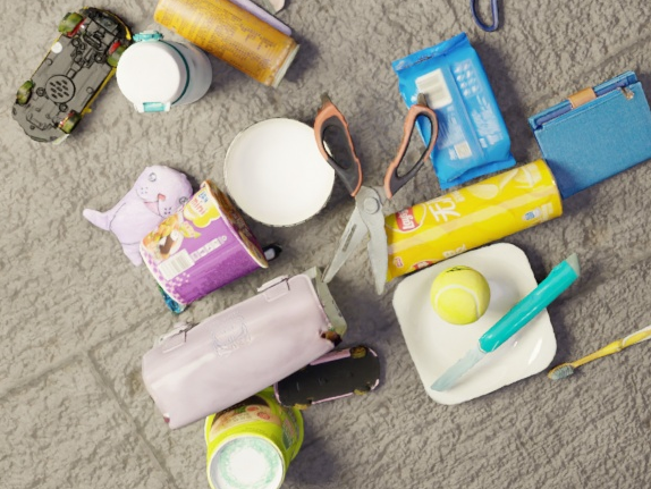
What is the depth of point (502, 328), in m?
1.163
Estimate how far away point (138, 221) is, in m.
1.097
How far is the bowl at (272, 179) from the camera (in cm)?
111.8
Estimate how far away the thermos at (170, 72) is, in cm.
101.1
